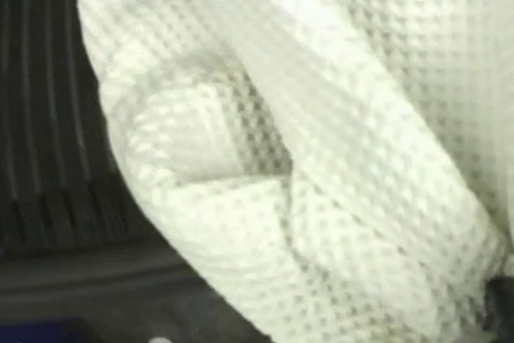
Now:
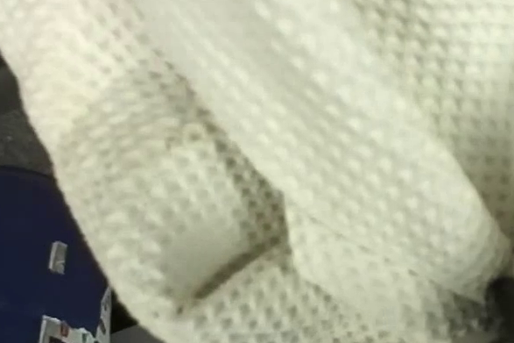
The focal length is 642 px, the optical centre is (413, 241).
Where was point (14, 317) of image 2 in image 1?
out of view
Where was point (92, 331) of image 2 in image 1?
out of view
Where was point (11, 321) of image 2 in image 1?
out of view
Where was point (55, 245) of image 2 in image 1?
out of view
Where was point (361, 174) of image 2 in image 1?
out of view
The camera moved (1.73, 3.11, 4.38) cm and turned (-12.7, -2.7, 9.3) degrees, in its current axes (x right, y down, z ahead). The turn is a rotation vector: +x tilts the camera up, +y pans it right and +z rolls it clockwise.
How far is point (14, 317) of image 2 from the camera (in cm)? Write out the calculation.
In image 1: out of view, so can't triangulate
Depth ≈ 118.0 cm
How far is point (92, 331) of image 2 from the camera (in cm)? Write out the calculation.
In image 1: out of view, so can't triangulate
Depth ≈ 131.9 cm
